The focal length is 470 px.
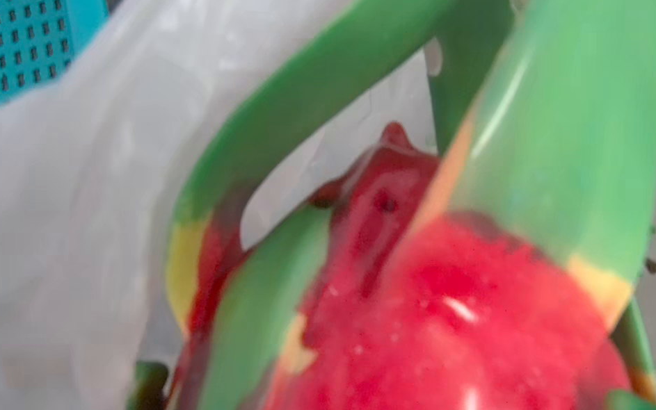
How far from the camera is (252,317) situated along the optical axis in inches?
2.41

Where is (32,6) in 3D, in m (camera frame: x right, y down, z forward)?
(-0.179, -0.111, 0.320)

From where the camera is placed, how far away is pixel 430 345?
5.3 cm

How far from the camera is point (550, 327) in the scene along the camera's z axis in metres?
0.054

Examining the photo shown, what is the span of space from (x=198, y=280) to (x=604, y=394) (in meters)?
0.057

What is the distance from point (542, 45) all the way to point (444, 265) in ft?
0.083

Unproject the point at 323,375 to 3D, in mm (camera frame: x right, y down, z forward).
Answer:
(0, 19, 55)

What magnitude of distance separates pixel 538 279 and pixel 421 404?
20 mm

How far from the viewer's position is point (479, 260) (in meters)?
0.054

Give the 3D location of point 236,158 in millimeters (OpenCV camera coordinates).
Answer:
(-13, -6, 69)

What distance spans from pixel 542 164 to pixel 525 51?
1.2cm

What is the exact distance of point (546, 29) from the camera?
0.053 m

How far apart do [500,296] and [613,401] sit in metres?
0.020

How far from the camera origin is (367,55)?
65mm

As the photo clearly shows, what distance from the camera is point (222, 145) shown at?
0.068m

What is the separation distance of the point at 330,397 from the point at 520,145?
3.5cm

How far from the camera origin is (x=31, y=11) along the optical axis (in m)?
0.319

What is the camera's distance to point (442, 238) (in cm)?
5.6
